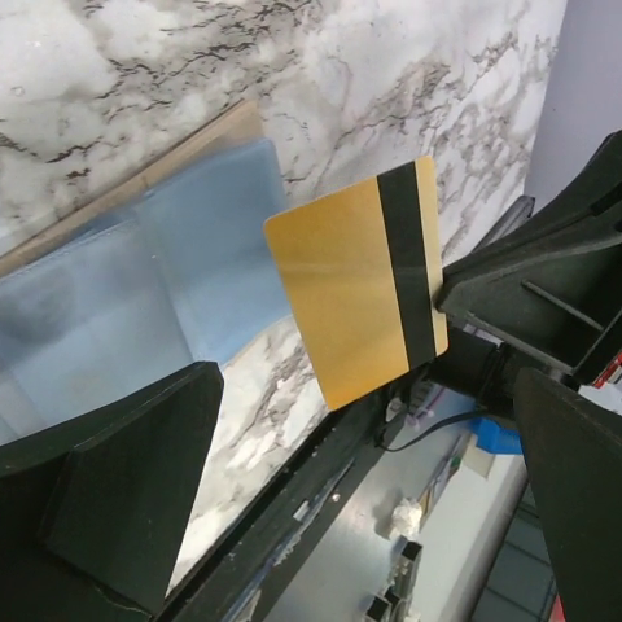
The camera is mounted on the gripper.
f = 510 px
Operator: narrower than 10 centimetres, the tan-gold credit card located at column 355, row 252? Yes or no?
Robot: yes
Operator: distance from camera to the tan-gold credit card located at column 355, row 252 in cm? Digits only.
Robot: 15.3
